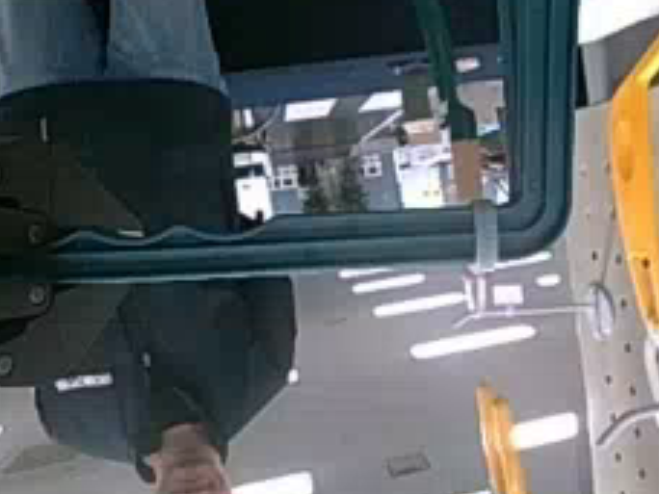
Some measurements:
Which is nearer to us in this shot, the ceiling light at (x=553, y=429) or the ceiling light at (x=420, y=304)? The ceiling light at (x=553, y=429)
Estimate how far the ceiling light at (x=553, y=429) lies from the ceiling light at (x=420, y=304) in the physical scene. 140.6 cm
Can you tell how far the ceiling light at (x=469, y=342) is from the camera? 438.4 cm
